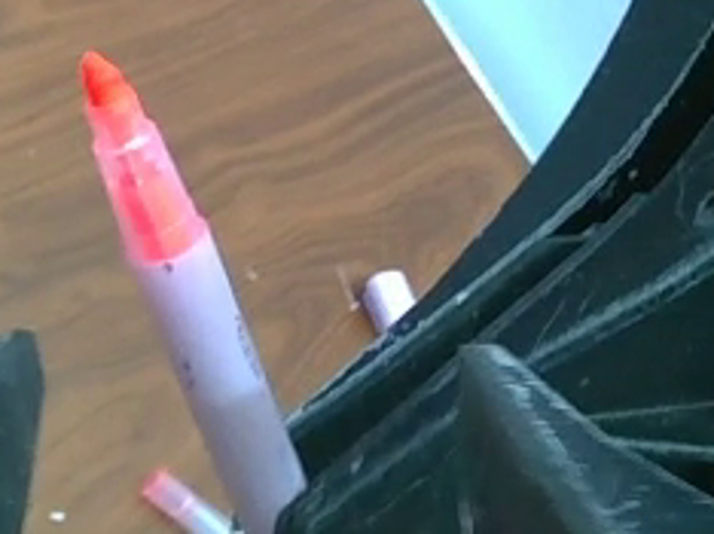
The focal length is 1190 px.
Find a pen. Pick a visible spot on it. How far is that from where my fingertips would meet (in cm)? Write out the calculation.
Where the fingertips would meet: at (243, 368), depth ~ 14.8 cm
Pen: at (172, 251), depth ~ 14.6 cm
Forward = object depth - fingertip depth = 14.6 - 14.8 = -0.2 cm
Right of the fingertips ~ -0.9 cm
Down from the fingertips ~ -1.5 cm
Straight-line distance = sqrt(forward**2 + right**2 + down**2) = sqrt((-0.2)**2 + (-0.9)**2 + (-1.5)**2) = 1.8 cm
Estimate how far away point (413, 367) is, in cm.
18.0
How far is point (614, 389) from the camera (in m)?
0.178
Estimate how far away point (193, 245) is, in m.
0.147
